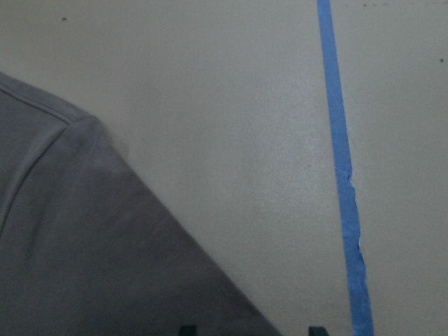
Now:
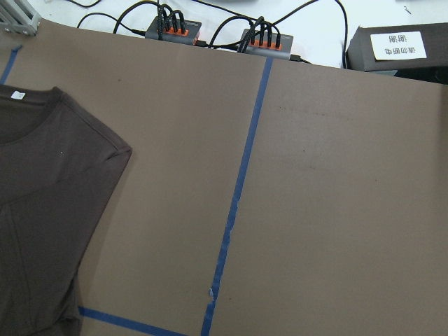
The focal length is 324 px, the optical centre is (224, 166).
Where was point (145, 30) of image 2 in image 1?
out of view
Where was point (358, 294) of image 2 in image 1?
out of view
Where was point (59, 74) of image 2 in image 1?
out of view
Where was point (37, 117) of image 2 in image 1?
out of view
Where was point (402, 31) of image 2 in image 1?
out of view
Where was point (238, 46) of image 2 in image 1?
out of view
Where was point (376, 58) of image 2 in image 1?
out of view
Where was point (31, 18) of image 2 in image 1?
out of view
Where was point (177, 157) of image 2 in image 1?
[194, 119]
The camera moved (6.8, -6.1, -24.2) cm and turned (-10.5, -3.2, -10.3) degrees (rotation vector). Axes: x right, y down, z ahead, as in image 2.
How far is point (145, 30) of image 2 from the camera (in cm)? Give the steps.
Same point in image 1: out of view, so can't triangulate
Depth ≈ 61.7 cm
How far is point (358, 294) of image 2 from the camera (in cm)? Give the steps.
Same point in image 1: out of view, so can't triangulate
Depth ≈ 39.1 cm
